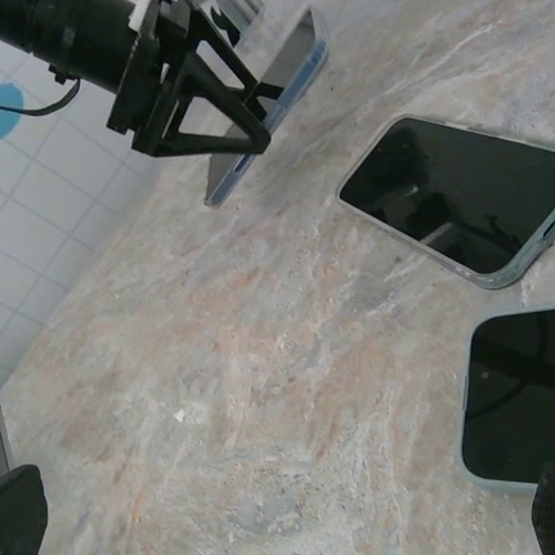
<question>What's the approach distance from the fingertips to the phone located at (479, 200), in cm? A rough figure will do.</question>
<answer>18 cm.</answer>
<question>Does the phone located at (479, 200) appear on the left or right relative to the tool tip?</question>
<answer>Right.</answer>
